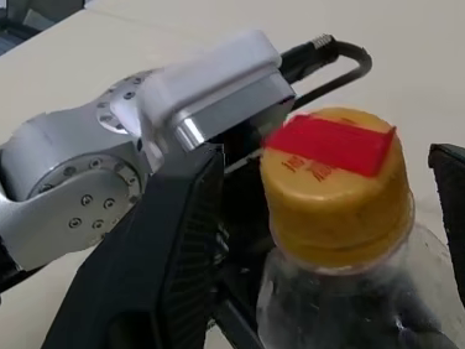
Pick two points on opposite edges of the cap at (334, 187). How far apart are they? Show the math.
Real size: about 2.6 cm
Opposite edges: (267, 200), (406, 175)
Size in pixels = sqrt((406 - 267)^2 + (200 - 175)^2) = 141 px
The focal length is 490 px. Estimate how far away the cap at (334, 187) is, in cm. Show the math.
Distance from the camera = focal length * real size / size in pixels = 490 * 2.6 / 141 = 9.0 cm
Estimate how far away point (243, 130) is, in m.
0.148
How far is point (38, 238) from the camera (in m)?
0.210
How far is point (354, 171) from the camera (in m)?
0.086
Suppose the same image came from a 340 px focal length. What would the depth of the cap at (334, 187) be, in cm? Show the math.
Distance from the camera = focal length * real size / size in pixels = 340 * 2.6 / 141 = 6.3 cm
